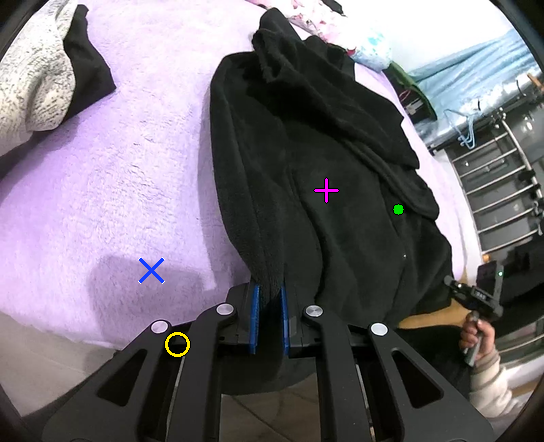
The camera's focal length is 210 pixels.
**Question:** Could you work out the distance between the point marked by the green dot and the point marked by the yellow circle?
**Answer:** Roughly 35.0 cm

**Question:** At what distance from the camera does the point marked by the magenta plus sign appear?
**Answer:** Roughly 22.6 cm

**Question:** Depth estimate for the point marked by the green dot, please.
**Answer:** Roughly 30.2 cm

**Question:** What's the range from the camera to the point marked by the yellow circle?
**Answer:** Roughly 6.1 cm

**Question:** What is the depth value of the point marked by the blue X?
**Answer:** Roughly 13.5 cm

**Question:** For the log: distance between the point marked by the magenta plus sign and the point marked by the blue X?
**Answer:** Roughly 18.9 cm

